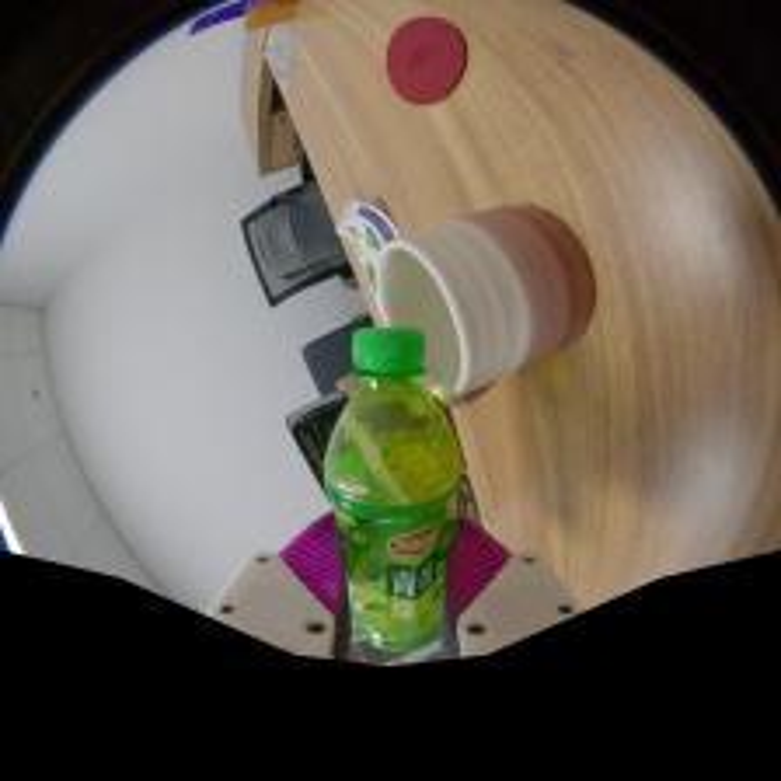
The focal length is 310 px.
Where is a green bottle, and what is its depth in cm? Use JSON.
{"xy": [395, 489], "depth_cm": 9.3}
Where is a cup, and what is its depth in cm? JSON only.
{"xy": [472, 291], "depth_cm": 9.6}
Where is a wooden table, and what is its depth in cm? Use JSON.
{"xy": [524, 158], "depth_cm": 10.7}
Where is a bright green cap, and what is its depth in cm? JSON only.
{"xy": [385, 350], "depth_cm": 9.8}
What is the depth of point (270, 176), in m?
1.21
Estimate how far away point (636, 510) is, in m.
0.13
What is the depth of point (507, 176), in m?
0.12
